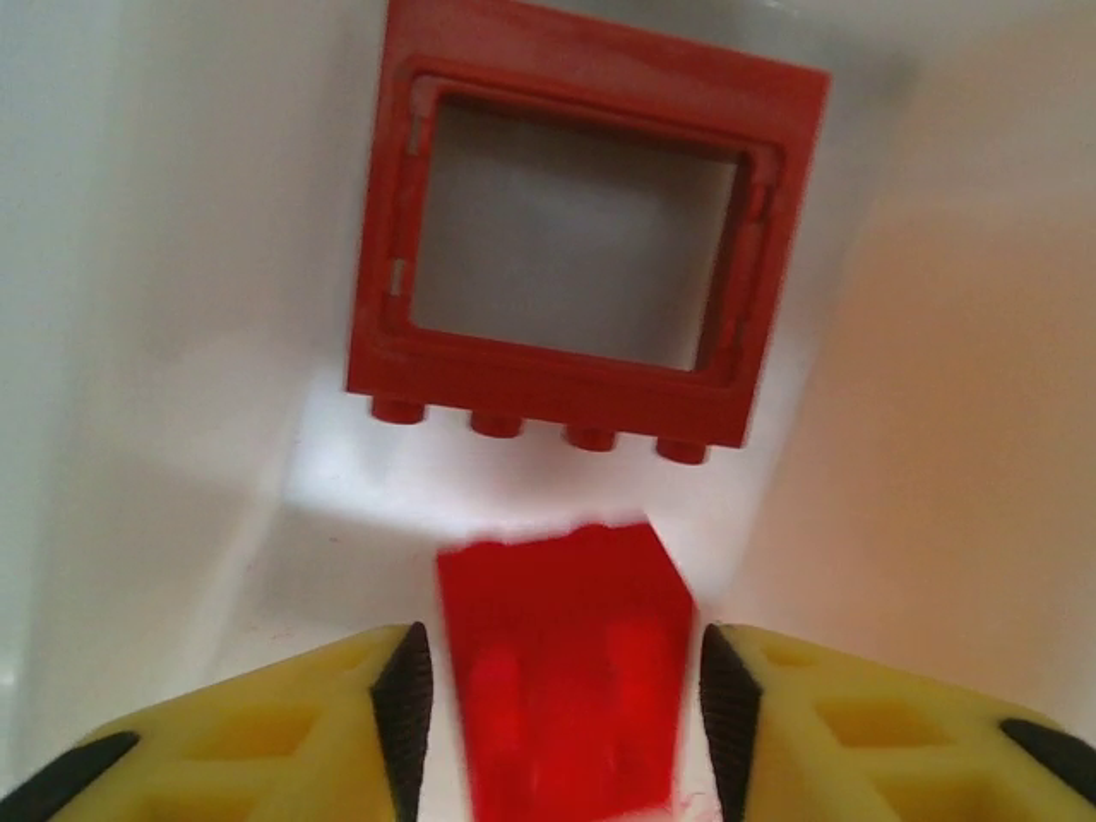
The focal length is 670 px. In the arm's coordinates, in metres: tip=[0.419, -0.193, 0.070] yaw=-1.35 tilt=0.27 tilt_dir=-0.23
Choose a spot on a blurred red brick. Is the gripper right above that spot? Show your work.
Blurred red brick: pixel (565, 660)
Going straight down, the gripper lands at: (566, 654)
Offset right in the picture: about 0.000 m
Offset up in the picture: about -0.001 m
Picture right, in the arm's axes = (cos(yaw), sin(yaw)) = (cos(-1.35), sin(-1.35)) = (0.219, -0.976)
Picture up, in the arm's axes = (-sin(yaw), cos(yaw)) = (0.976, 0.219)
Move = offset right * picture right + offset up * picture up = 0.000 * (0.219, -0.976) + (-0.001) * (0.976, 0.219) = (-0.001, 0.000) m
Target = tip + move = (0.419, -0.193) + (-0.001, 0.000) = (0.418, -0.193) m
Length of the move = sqrt((-0.001)^2 + 0.000^2) = 0.001 m
Lined up (within 0.02 m)? 0.001 < 0.02, so yes
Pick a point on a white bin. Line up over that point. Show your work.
White bin: pixel (154, 343)
Going straight down, the gripper lands at: (566, 654)
Offset right in the picture: about -0.074 m
Offset up in the picture: about 0.041 m
Picture right, in the arm's axes = (cos(yaw), sin(yaw)) = (cos(-1.35), sin(-1.35)) = (0.219, -0.976)
Picture up, in the arm's axes = (-sin(yaw), cos(yaw)) = (0.976, 0.219)
Move = offset right * picture right + offset up * picture up = -0.074 * (0.219, -0.976) + 0.041 * (0.976, 0.219) = (0.024, 0.081) m
Target = tip + move = (0.419, -0.193) + (0.024, 0.081) = (0.443, -0.112) m
Length of the move = sqrt(0.024^2 + 0.081^2) = 0.084 m
Lined up to begin with (within 0.02 m)? 0.084 >= 0.02, so no
